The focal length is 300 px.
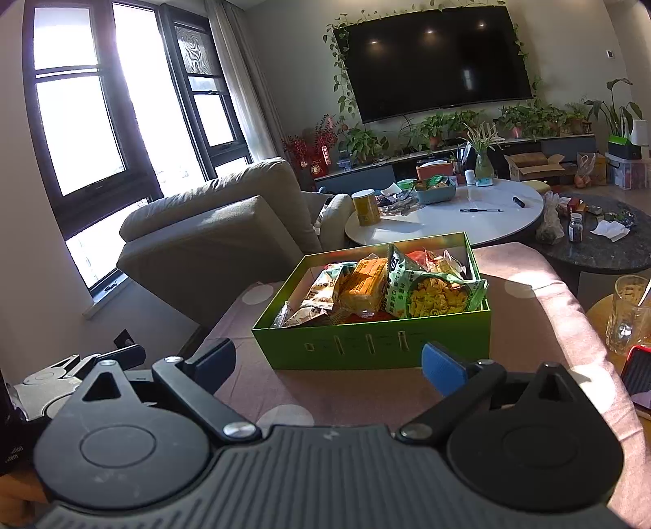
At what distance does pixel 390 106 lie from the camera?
88.77 inches

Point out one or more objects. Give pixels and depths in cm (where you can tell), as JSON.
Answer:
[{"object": "tall dark-framed windows", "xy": [101, 134]}, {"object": "round white coffee table", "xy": [468, 216], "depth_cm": 90.4}]

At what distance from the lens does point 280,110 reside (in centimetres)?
245.7

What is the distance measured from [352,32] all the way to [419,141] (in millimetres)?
1132

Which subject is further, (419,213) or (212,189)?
(419,213)

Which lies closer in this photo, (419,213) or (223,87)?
(419,213)

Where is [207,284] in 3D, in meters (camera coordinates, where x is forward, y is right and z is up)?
(0.828, -0.349, -0.039)

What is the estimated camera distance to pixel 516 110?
75.60 inches

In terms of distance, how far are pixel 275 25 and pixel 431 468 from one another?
3080 mm

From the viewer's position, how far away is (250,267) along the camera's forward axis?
2.476 feet

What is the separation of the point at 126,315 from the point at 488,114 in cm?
289.1

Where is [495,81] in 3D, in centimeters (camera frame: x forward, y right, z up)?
(191.8, 143.6, 161.7)

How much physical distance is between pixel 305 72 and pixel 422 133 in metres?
1.152

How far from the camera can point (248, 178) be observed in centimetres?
70.5

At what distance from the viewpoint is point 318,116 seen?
243.1 centimetres

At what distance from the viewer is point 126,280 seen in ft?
3.527

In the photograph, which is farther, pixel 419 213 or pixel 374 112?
pixel 374 112

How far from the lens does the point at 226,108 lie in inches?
85.42
